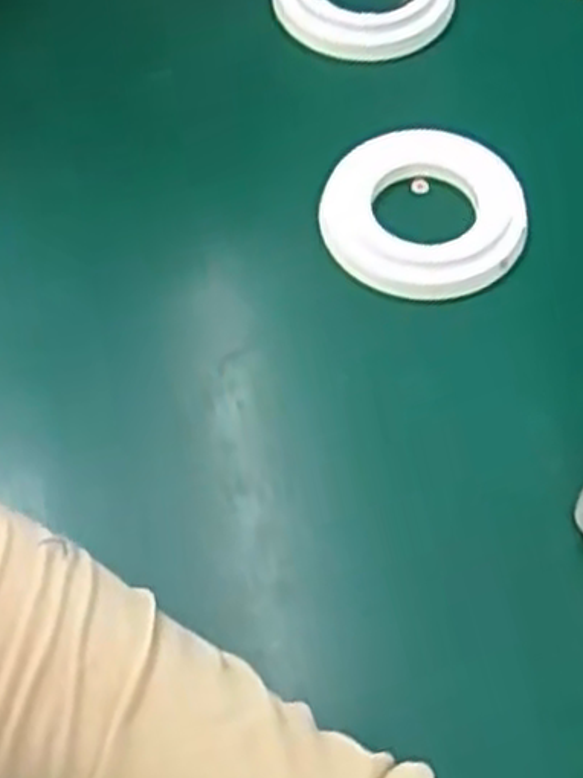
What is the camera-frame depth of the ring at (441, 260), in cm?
39.6
